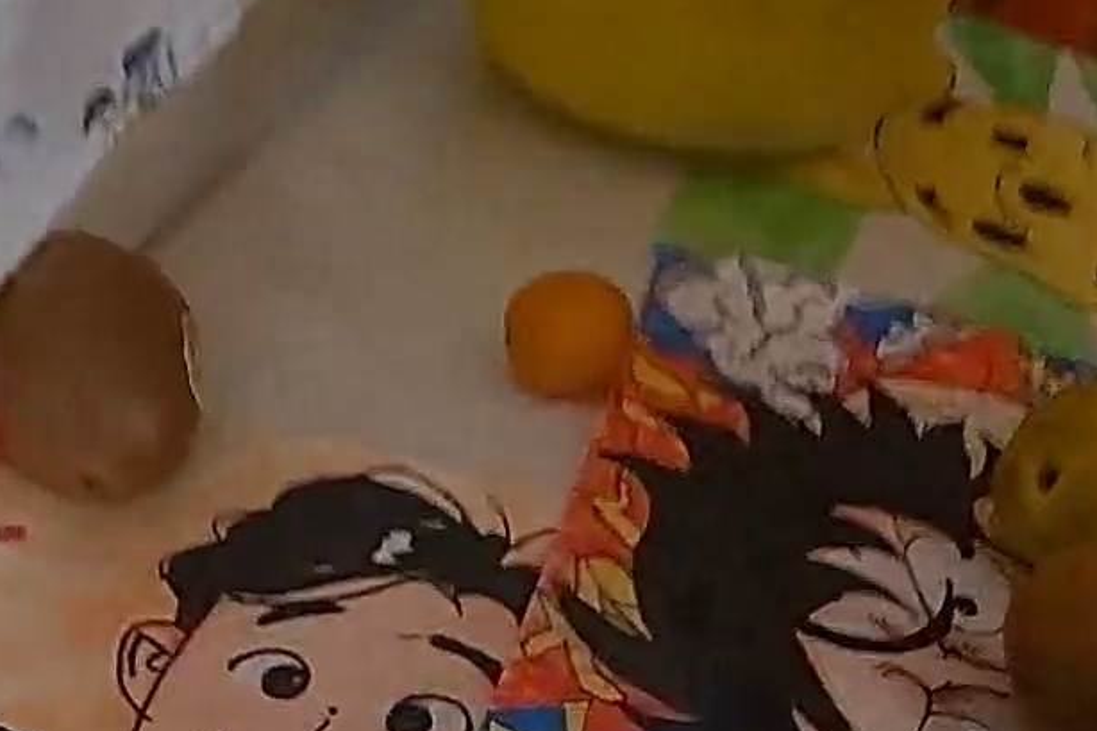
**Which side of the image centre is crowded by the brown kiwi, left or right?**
left

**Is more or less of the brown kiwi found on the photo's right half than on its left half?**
less

